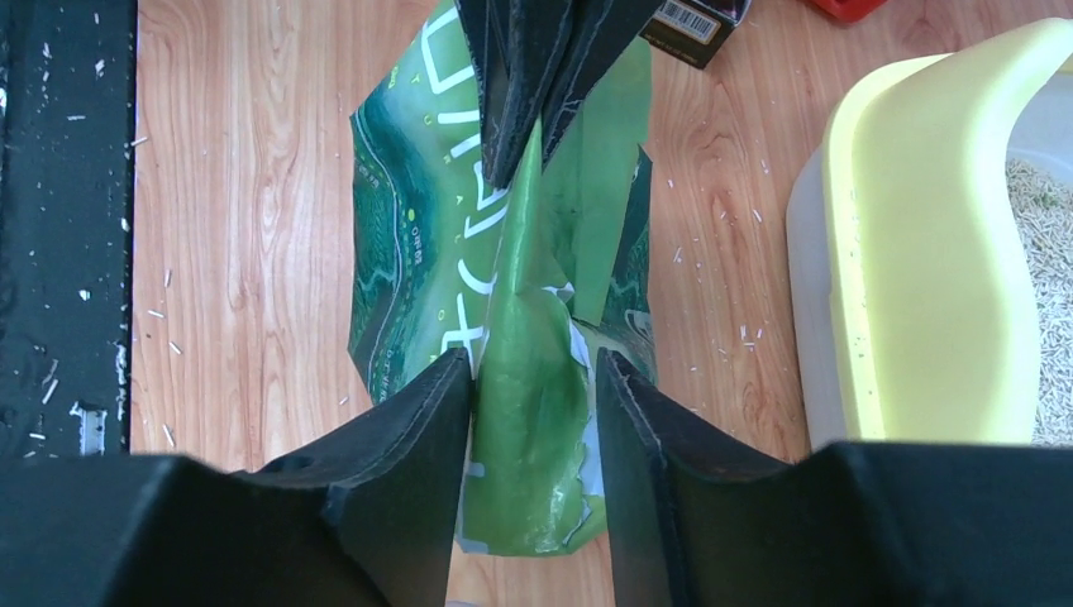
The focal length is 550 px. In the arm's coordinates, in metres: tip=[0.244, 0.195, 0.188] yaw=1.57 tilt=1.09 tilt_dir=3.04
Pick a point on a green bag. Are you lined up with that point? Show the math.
Green bag: pixel (504, 272)
Spot straight below the gripper: (509, 366)
Error right in the image ≈ -0.003 m
Error up in the image ≈ 0.022 m
Image right, in the arm's axes = (cos(yaw), sin(yaw)) = (cos(1.57), sin(1.57)) = (0.001, 1.000)
Image up, in the arm's axes = (-sin(yaw), cos(yaw)) = (-1.000, 0.001)
Move = error right × image right + error up × image up = -0.003 × (0.001, 1.000) + 0.022 × (-1.000, 0.001) = (-0.022, -0.003) m
Target = tip + move = (0.244, 0.195) + (-0.022, -0.003) = (0.222, 0.192) m
Distance to move = √((-0.022)² + (-0.003)²) = 0.022 m
Lined up (within 0.02 m)? 0.022 ≥ 0.02, so no
